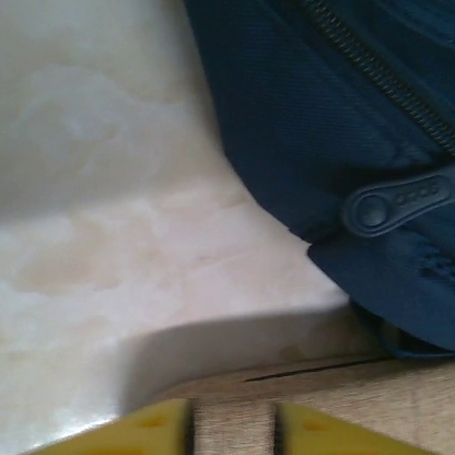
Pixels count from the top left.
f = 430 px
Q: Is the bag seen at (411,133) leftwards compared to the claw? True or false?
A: False.
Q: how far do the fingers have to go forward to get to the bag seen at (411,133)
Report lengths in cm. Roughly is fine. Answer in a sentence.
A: Along the gripper's pointing direction, the bag seen at (411,133) lies ahead of the fingertips by 4 cm.
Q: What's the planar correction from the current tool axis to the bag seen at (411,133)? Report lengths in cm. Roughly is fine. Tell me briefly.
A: Shift 4 cm to the right and 5 cm up.
